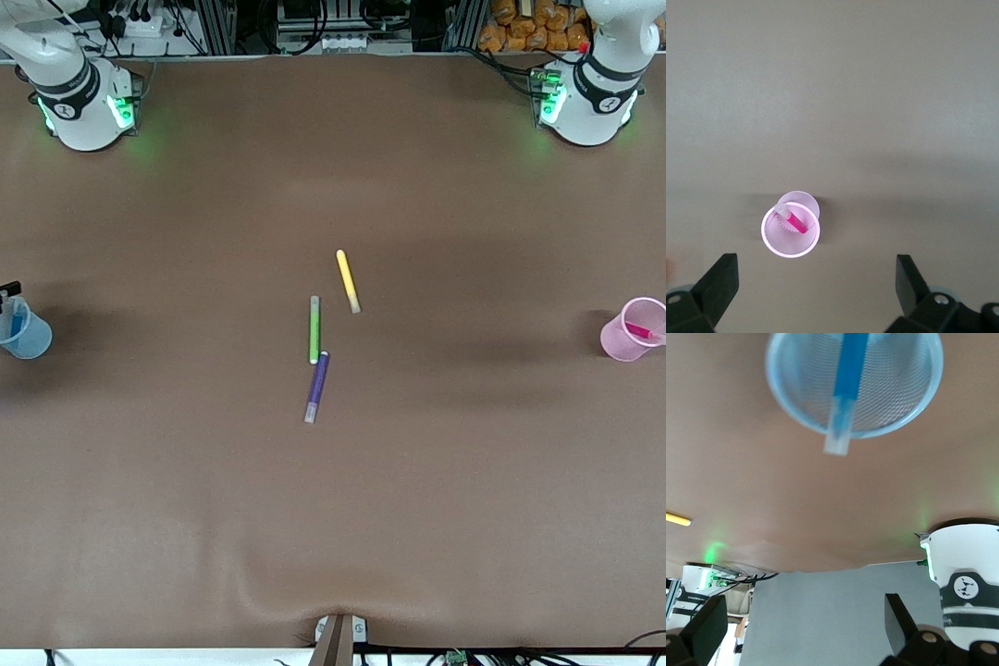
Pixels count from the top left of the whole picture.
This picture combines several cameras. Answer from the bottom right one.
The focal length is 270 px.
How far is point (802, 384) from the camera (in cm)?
17.4
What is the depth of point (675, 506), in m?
0.574
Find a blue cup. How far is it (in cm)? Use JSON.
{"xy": [905, 399], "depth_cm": 16.5}
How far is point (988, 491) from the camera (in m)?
0.398
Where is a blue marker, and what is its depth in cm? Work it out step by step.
Location: (846, 391)
Edges: (833, 390), (857, 395)
Size in the image = √((857 - 833)² + (395 - 390)²) = 25 px
True size ≈ 1.5 cm
Depth = focal length × true size / size in the image = 270 × 1.5 / 25 = 16.2 cm
